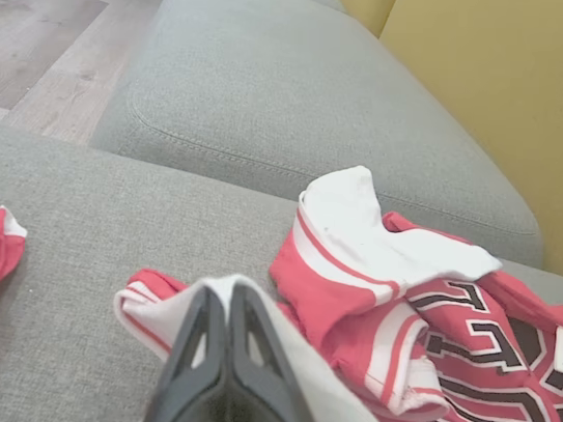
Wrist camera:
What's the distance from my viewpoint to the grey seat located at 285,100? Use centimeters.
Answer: 63.7 centimeters
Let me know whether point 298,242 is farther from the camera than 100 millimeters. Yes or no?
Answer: Yes
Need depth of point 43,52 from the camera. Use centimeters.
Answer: 146.8 centimeters
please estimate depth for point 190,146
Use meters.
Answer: 0.526 meters
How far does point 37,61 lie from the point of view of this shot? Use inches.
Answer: 54.9 inches
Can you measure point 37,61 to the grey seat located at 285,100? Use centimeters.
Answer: 106.2 centimeters
